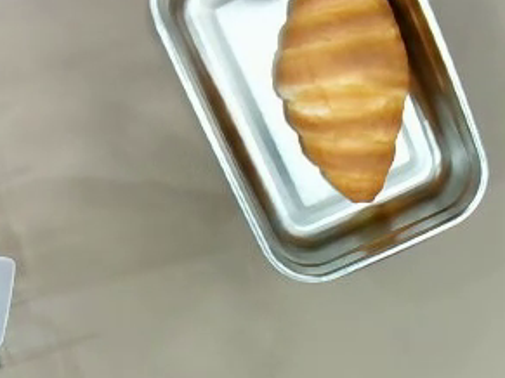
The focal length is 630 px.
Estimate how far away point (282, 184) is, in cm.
36.6
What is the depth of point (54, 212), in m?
0.375
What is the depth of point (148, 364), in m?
0.403
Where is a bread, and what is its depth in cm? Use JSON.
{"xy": [342, 75], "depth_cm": 31.2}
